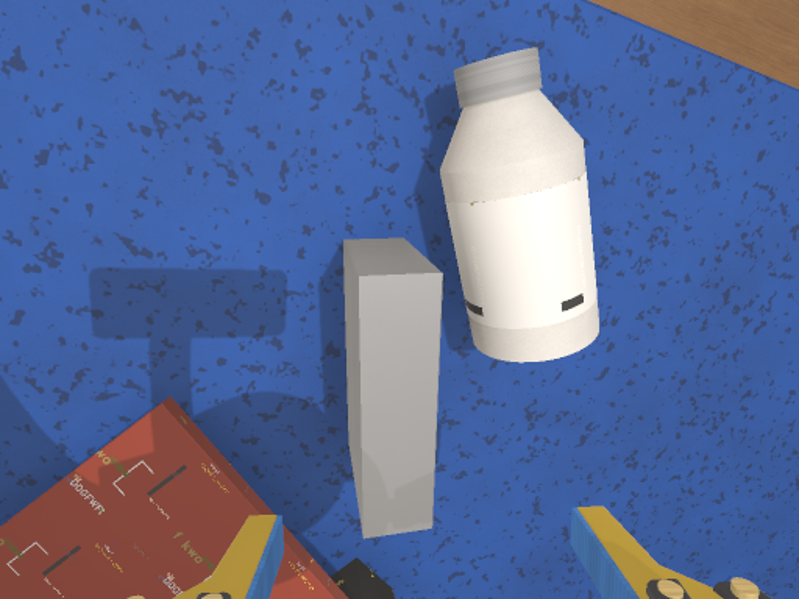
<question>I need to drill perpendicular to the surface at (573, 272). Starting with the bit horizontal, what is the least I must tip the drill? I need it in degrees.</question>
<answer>73</answer>
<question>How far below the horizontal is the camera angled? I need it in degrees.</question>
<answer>69</answer>
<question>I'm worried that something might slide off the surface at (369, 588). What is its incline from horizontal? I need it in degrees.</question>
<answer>90</answer>
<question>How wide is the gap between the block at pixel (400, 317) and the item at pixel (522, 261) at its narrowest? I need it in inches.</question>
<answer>0.6</answer>
